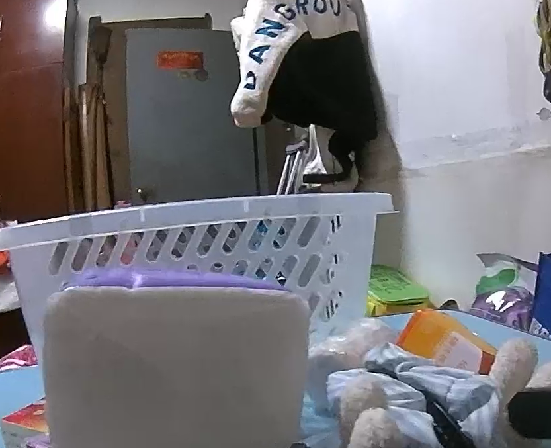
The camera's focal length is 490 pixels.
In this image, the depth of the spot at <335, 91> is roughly 152 centimeters.
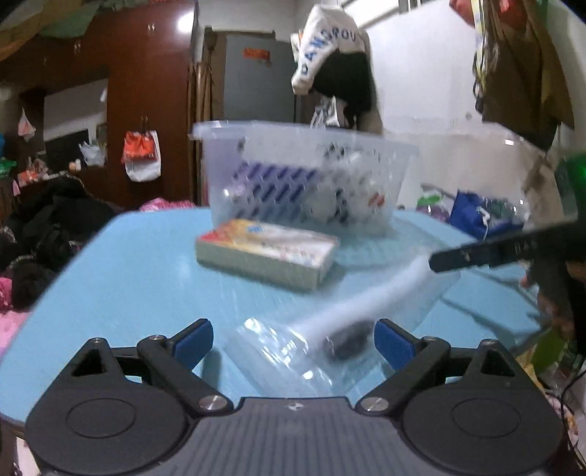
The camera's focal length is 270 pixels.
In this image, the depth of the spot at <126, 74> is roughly 168 centimeters.
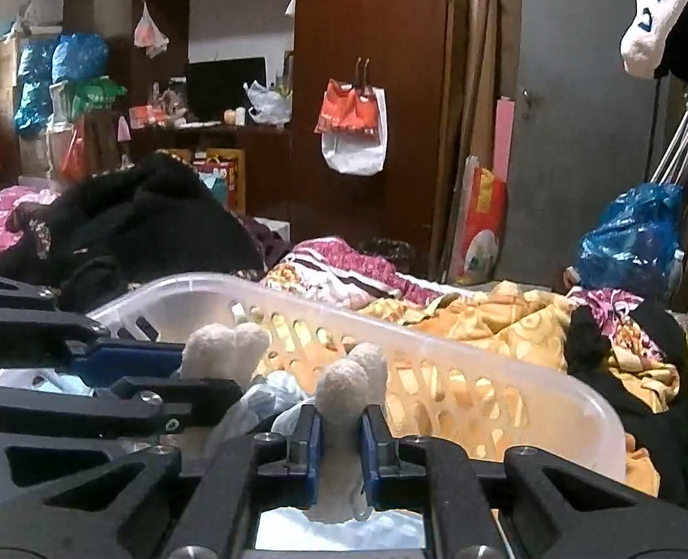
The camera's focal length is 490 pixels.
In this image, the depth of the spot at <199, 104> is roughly 287 centimeters.
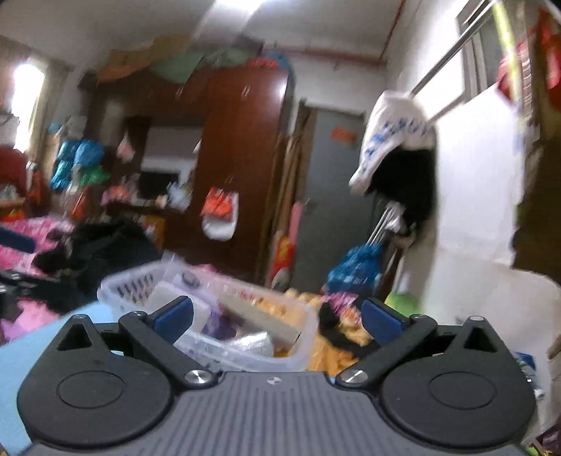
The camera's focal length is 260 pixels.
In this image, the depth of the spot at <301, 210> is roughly 282 centimeters.
